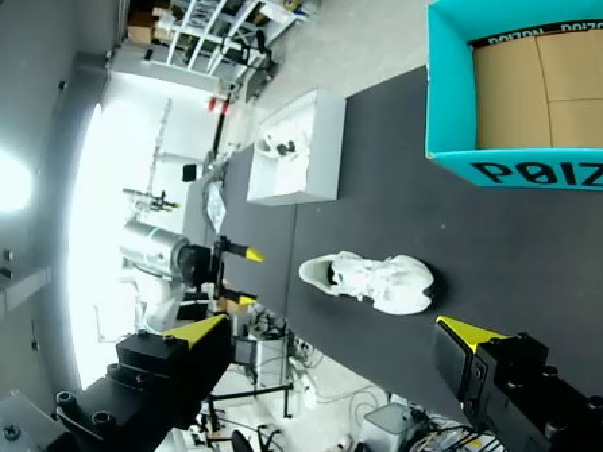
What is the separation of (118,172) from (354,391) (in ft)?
15.46

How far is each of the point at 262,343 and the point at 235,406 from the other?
82.82 inches

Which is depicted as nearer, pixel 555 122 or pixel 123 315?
pixel 555 122

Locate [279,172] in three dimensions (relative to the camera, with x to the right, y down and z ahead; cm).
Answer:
(-8.0, -19.3, 101.6)

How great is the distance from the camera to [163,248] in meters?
0.59

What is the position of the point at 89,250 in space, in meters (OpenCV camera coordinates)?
(-3.554, 0.412, 3.789)

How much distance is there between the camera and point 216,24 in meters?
3.68

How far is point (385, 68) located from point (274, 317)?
84.51 inches

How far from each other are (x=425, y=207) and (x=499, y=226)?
0.15 meters

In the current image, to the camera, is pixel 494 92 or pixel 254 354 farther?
pixel 254 354

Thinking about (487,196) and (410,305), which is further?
(410,305)

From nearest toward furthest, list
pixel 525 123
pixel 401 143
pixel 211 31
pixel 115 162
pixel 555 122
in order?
pixel 555 122 → pixel 525 123 → pixel 401 143 → pixel 211 31 → pixel 115 162

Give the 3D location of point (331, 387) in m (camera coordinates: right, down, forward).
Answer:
(0.184, 1.162, 1.808)

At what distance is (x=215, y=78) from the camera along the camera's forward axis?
4.89 metres

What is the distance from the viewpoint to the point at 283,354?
217.6 cm

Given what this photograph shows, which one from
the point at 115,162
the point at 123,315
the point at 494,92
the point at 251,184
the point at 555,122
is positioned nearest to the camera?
the point at 555,122

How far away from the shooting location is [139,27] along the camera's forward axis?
322.7 centimetres

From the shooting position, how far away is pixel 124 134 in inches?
163.10

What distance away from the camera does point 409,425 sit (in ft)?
3.18

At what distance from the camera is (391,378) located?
508mm

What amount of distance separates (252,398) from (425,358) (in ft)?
10.29

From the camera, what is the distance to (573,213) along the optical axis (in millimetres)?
260

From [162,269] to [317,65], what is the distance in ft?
8.55
